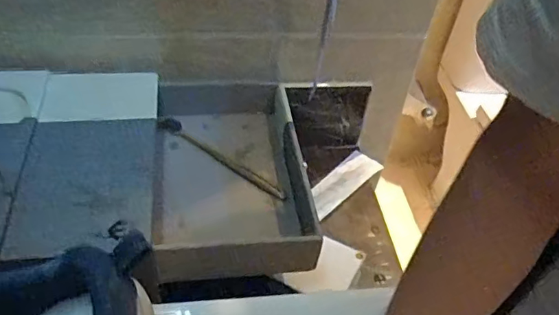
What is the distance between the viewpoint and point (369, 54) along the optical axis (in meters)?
0.635

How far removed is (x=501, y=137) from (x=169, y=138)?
36.7 cm

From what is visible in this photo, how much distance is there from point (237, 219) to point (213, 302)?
13.7 cm

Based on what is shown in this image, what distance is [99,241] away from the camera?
0.426 meters

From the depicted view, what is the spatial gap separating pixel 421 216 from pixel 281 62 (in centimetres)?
110.4

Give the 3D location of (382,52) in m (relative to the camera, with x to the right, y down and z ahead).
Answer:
(0.129, -0.132, 0.641)

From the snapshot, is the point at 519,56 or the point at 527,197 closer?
the point at 519,56

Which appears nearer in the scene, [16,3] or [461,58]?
[16,3]

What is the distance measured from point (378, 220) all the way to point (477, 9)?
0.845m

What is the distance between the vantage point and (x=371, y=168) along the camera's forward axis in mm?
685

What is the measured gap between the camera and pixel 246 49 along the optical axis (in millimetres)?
621

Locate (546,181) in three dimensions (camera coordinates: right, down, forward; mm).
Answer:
(172, 16, 329)

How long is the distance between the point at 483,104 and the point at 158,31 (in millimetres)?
901

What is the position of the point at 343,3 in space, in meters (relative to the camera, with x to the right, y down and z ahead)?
(0.071, -0.169, 0.559)

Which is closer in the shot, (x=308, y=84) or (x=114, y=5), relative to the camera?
(x=114, y=5)

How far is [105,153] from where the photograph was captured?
0.496 m

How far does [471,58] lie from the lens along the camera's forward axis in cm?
130.1

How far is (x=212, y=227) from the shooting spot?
51.4 cm

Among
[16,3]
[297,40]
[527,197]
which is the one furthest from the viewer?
[297,40]

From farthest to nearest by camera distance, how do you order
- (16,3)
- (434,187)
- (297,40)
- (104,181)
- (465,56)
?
(434,187) > (465,56) > (297,40) > (16,3) > (104,181)

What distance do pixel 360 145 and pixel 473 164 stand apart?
38.8 centimetres

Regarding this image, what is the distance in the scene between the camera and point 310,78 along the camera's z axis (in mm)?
629

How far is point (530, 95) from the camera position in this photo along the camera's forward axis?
27.0 centimetres
